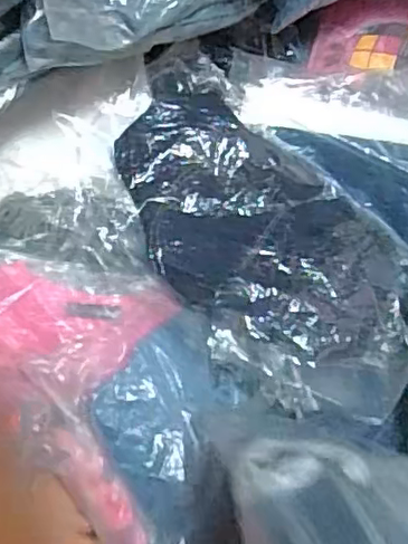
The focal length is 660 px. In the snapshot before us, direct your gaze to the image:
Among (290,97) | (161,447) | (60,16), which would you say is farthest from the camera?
(290,97)

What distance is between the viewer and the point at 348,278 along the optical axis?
56.0cm

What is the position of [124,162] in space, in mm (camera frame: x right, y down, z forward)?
(-69, -96, 564)

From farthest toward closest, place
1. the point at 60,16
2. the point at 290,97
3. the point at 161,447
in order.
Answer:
the point at 290,97, the point at 161,447, the point at 60,16

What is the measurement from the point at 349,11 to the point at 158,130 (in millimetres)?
236

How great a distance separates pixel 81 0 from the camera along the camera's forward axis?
18.07 inches

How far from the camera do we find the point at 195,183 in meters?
0.569

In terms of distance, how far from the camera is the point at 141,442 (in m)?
0.556

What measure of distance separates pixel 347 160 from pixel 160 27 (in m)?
0.218

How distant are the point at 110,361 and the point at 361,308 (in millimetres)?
209

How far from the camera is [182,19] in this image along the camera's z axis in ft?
1.655

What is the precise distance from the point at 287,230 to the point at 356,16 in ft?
0.762

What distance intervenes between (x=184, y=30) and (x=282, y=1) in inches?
3.59

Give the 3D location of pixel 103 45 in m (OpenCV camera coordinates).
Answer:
(-0.079, -0.177, 0.488)

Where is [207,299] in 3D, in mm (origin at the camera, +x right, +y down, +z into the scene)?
(3, 19, 549)

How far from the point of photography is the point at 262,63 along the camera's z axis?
2.000 ft

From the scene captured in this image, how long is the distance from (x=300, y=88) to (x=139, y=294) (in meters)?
0.244

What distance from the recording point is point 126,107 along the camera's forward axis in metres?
0.632

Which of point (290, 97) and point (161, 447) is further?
point (290, 97)

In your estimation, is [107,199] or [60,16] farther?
[107,199]

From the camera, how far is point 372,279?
570 mm

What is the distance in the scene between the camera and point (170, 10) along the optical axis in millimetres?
486
